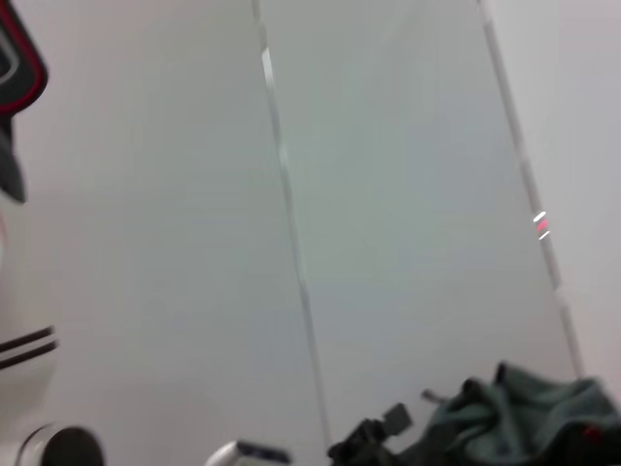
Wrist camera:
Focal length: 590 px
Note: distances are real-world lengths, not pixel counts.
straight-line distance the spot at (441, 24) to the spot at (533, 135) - 25.3 centimeters.
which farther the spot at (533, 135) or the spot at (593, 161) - The spot at (533, 135).
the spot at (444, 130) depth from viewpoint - 96.8 centimeters.
